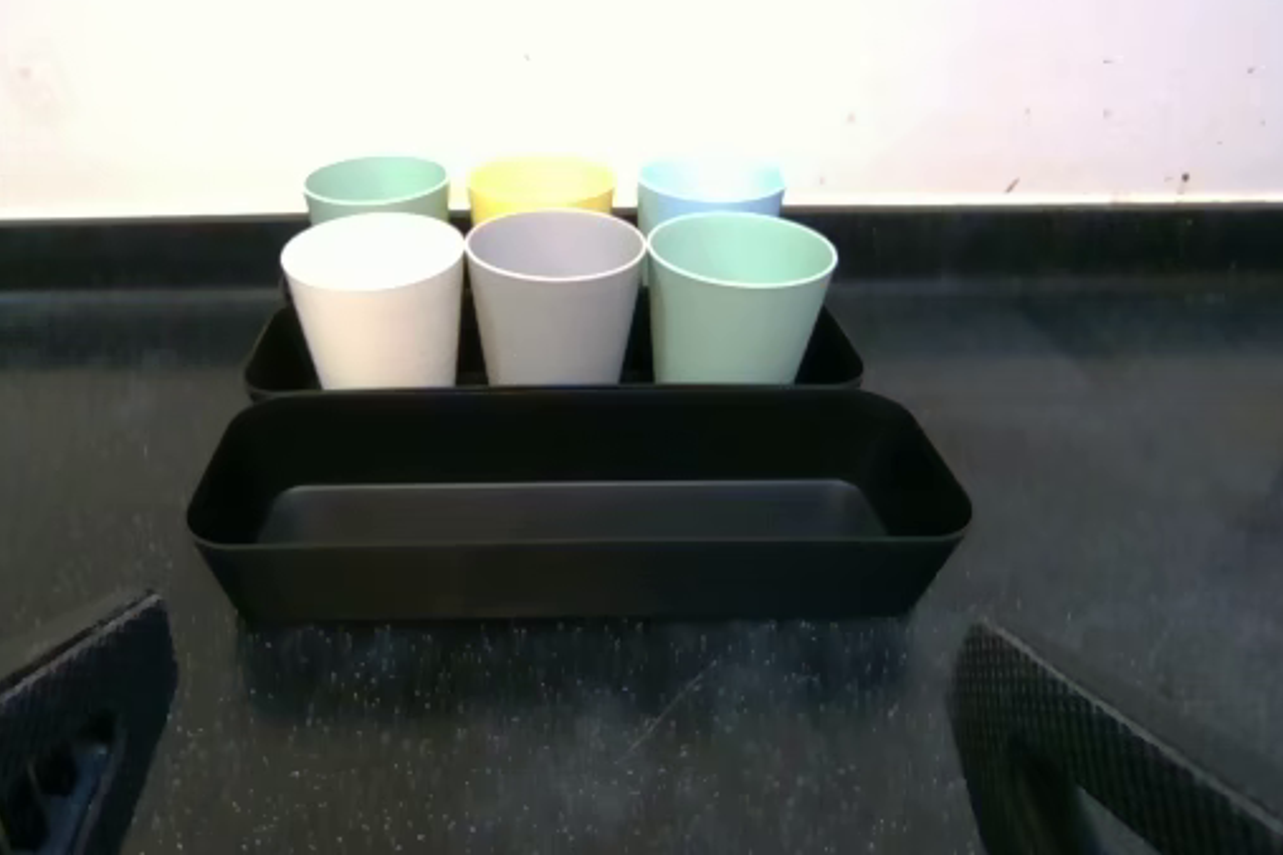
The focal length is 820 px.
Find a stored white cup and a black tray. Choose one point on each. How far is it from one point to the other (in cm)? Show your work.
Stored white cup: pixel (375, 261), depth ≈ 37.8 cm
Black tray: pixel (702, 502), depth ≈ 34.4 cm
Offset across the image ≈ 17.8 cm
Depth offset = 37.8 − 34.4 = 3.4 cm
Distance = √(offset across the image² + depth offset²) = √(17.8² + 3.4²) = 18.1 cm
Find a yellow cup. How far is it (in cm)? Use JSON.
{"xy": [532, 183], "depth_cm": 44.4}
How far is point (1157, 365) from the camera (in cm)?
43.3
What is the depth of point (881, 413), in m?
0.331
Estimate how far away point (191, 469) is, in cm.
36.8
